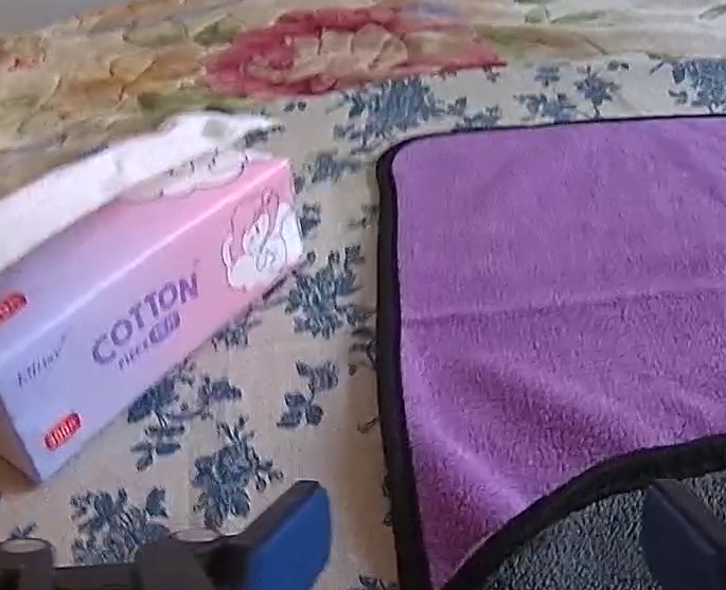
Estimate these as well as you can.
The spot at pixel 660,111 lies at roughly 47.2 centimetres from the camera.
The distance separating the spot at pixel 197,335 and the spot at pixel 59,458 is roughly 7.4 centimetres.
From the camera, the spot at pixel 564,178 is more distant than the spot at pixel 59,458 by 13.3 centimetres.
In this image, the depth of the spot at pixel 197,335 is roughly 30.3 centimetres.
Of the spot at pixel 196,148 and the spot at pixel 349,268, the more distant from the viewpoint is the spot at pixel 349,268.
